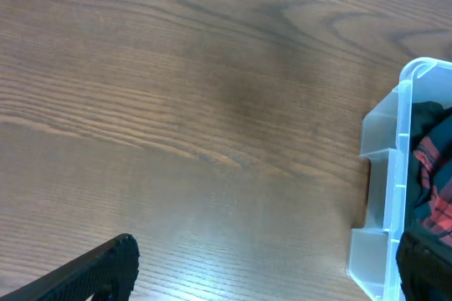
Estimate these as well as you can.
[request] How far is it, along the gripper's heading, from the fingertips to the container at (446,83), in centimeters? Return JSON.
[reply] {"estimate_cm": 23.6}
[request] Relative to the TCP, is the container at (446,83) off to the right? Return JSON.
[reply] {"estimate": true}
